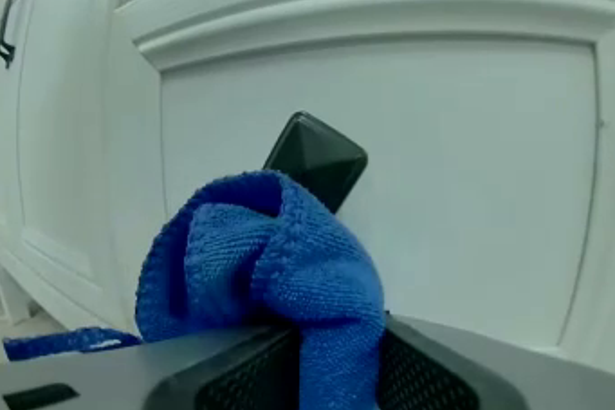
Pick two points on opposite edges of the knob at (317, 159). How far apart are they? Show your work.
Physical size: about 3.0 cm
Opposite edges: (278, 135), (355, 183)
Size in the image = sqrt((355 - 278)^2 + (183 - 135)^2) = 91 px
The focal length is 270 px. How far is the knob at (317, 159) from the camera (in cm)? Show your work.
Depth = focal length * physical size / size in the image = 270 * 3.0 / 91 = 8.9 cm
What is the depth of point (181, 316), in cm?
8.5
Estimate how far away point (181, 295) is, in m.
0.088
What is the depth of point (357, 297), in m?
0.080
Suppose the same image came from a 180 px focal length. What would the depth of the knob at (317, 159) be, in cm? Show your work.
Depth = focal length * physical size / size in the image = 180 * 3.0 / 91 = 5.9 cm
